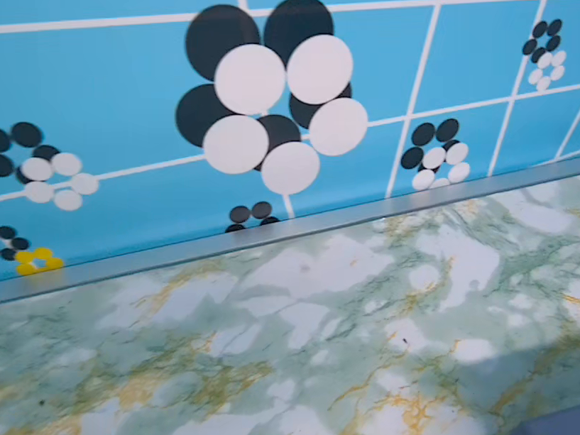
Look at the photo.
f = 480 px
Depth check: which is nearer the camera, the spot at pixel (214, 266) or the spot at pixel (113, 18)?
the spot at pixel (113, 18)
Depth to the spot at pixel (91, 373), please. Roughly is fine. Write numbers in words.
thirty-six centimetres
How far is the spot at pixel (182, 125) from me, looking through this camera? Roughly is fine. Write numbers in words.
thirty-nine centimetres
